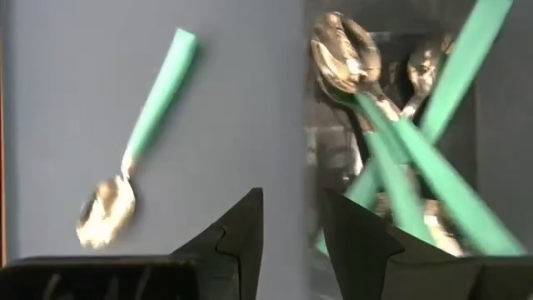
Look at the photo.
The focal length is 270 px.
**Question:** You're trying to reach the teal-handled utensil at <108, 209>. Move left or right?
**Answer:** left

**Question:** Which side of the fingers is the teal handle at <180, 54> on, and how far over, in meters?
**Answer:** 0.083 to the left

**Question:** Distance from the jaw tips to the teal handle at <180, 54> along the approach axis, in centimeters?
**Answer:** 13.8

